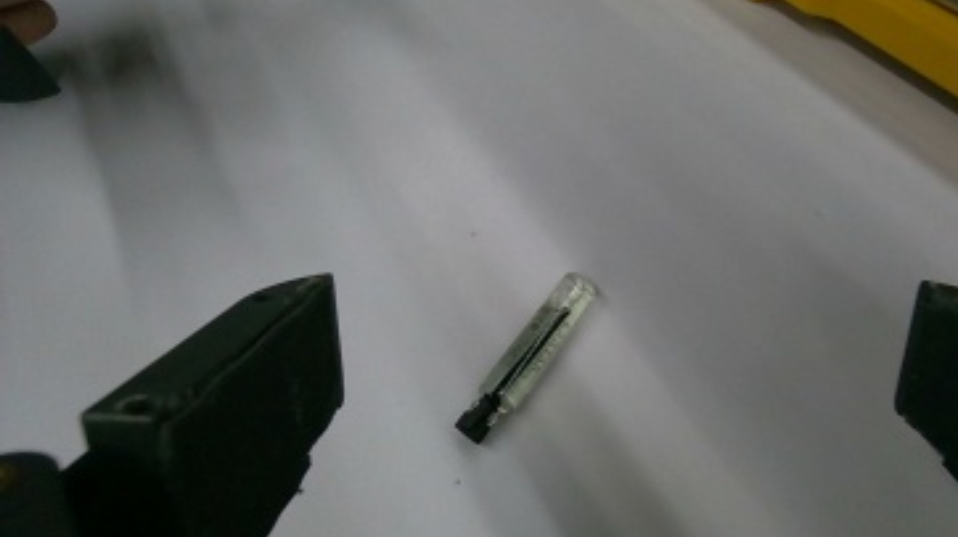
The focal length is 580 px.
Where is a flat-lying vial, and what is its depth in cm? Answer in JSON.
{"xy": [530, 355], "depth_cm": 15.7}
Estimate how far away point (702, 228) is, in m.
0.175
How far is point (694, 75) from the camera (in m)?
0.207
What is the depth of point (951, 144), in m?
0.177
